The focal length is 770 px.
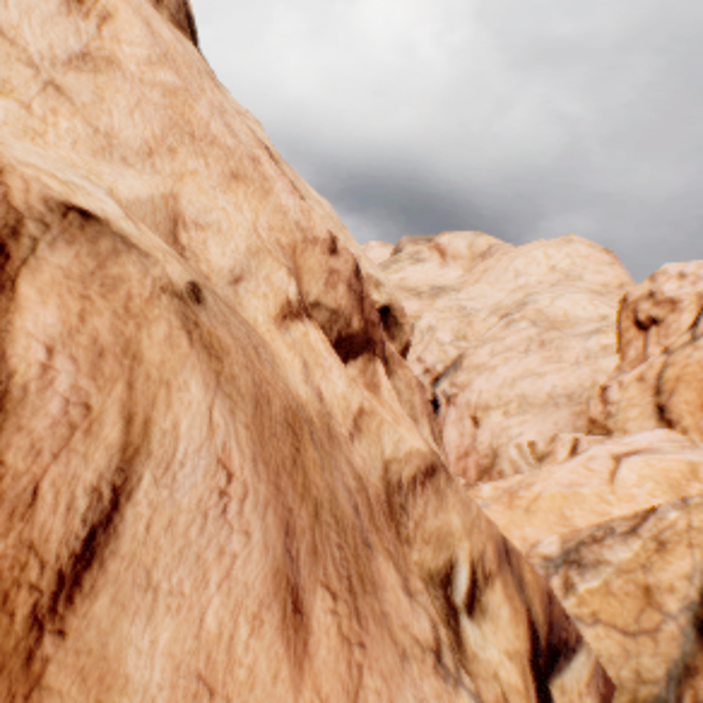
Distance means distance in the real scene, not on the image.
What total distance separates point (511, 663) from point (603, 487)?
20027 mm

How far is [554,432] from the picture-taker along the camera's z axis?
33.0 meters

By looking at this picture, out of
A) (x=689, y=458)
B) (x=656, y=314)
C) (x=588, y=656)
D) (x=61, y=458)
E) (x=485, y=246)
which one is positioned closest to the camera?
(x=61, y=458)

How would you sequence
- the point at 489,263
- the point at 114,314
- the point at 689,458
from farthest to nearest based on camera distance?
the point at 489,263 > the point at 689,458 > the point at 114,314

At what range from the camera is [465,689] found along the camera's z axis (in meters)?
5.47

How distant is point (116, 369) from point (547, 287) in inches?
1633

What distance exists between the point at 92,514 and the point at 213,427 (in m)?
0.75

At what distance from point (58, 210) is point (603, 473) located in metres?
25.0

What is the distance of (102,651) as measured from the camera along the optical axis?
10.6ft

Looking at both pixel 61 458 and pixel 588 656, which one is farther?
pixel 588 656

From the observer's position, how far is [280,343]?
5.75 metres

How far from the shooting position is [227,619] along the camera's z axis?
370 cm

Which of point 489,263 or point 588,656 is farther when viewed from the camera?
point 489,263

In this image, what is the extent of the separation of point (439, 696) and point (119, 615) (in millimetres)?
2411

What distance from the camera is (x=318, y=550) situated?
14.9 ft

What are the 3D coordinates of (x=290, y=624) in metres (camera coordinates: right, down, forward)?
(-0.34, 1.31, 4.04)

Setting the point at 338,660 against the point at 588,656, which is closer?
the point at 338,660

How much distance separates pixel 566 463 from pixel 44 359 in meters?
25.9

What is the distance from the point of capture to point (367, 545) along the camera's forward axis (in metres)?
5.14

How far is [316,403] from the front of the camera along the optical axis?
18.6 feet

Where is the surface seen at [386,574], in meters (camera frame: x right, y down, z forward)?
(0.17, 1.36, 5.22)

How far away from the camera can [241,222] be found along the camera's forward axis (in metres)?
6.22

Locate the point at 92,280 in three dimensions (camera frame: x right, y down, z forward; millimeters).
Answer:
(-1294, -360, 3671)
